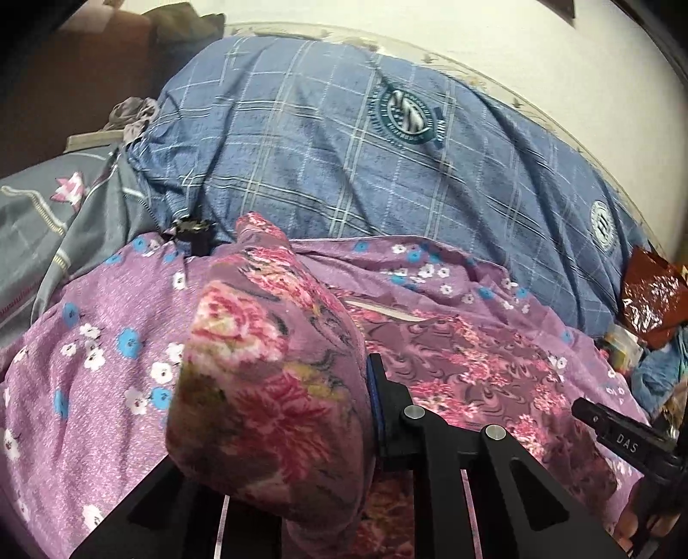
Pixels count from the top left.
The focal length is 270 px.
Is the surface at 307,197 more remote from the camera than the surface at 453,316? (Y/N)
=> Y
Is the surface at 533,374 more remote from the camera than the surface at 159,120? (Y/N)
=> N
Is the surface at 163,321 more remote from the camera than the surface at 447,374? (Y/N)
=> N
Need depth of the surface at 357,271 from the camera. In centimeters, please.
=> 37.2
